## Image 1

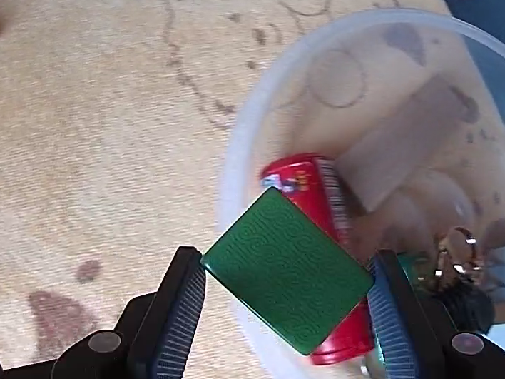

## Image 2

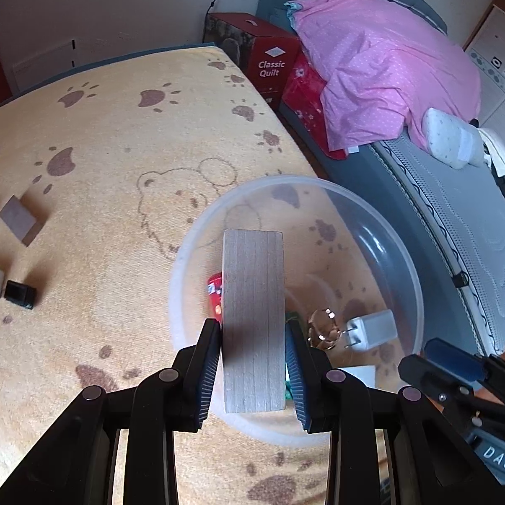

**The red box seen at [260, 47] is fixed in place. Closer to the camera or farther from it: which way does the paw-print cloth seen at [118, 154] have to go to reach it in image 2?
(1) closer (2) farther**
2

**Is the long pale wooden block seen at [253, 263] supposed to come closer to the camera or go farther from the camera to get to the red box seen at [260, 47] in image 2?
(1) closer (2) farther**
2

